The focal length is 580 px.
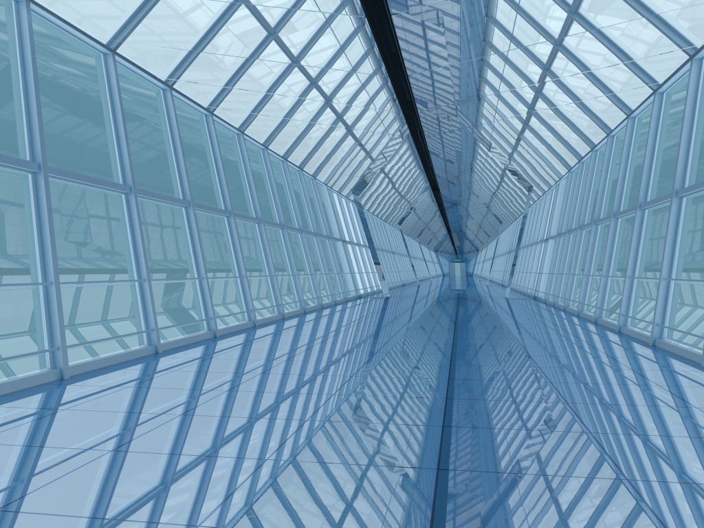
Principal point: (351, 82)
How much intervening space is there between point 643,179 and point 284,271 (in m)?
21.5

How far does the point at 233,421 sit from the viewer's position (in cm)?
432

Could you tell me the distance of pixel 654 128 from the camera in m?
11.5

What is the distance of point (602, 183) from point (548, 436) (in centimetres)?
1228

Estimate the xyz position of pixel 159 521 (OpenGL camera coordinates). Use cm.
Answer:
(-86, -197, -261)

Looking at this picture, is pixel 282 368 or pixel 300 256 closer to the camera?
pixel 282 368

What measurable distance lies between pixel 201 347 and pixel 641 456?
256 inches

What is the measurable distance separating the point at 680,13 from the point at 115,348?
35.7m

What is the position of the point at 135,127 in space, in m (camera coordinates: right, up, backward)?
(-14.87, -3.08, -39.90)

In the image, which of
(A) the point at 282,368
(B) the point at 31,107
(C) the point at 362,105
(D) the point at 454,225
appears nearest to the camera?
(A) the point at 282,368

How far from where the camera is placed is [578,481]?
3100mm

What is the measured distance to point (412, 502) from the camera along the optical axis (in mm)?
2828

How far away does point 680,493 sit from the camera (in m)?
2.94

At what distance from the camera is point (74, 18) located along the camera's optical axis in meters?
8.11

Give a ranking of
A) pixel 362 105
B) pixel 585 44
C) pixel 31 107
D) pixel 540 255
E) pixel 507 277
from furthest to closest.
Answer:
pixel 507 277, pixel 540 255, pixel 362 105, pixel 585 44, pixel 31 107

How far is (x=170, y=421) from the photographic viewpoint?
4.35 m

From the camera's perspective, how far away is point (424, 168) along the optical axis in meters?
15.5

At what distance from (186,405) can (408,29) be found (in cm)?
412

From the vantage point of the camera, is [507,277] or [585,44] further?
[507,277]

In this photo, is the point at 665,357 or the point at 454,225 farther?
the point at 454,225

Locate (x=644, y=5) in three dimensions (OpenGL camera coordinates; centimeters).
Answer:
(356, 94, -708)

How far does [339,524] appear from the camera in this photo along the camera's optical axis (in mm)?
2576

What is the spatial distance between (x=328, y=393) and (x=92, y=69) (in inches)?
1729
